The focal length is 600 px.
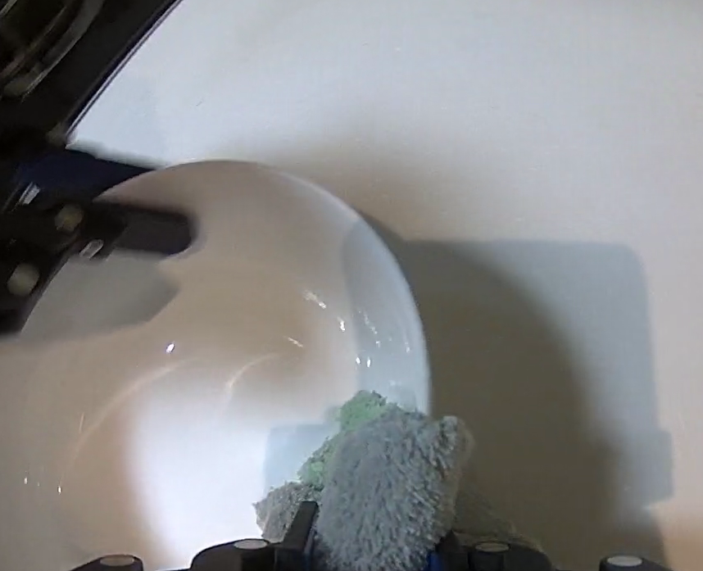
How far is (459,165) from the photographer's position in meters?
0.300

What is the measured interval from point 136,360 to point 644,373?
203 millimetres

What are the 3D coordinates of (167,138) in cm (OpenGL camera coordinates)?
(-11.5, 9.5, -36.4)

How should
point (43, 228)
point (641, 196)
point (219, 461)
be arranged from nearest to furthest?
1. point (43, 228)
2. point (219, 461)
3. point (641, 196)

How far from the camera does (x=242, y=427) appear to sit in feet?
0.677

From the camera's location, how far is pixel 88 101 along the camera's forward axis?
1.326 ft

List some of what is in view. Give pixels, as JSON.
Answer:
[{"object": "white bowl", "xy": [126, 416]}]

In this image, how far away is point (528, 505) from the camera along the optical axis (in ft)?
0.727

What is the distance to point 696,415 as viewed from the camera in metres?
0.218

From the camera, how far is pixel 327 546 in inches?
4.05

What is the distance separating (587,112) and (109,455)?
0.916ft

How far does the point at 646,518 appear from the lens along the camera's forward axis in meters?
0.207

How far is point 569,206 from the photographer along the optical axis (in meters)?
0.275

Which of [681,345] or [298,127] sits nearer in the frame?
[681,345]

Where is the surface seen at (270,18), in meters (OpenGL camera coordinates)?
(-0.057, 0.189, -0.393)

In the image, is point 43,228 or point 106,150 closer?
point 43,228

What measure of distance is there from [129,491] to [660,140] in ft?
0.969

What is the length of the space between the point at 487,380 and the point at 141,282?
0.479 feet
